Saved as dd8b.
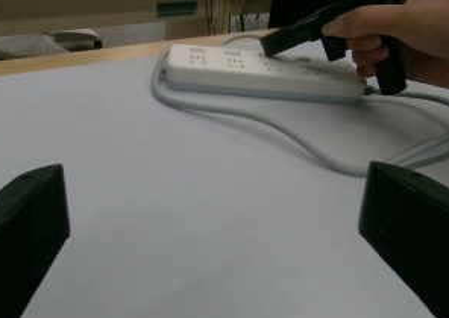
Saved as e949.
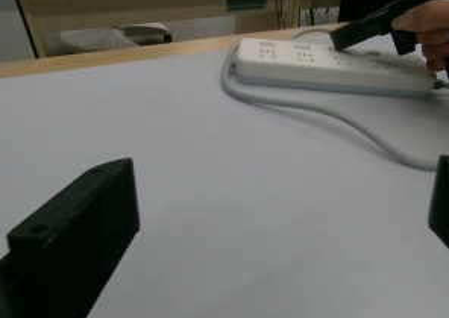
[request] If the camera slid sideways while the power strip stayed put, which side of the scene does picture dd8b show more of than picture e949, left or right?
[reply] right
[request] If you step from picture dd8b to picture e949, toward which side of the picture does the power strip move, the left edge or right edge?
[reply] right edge
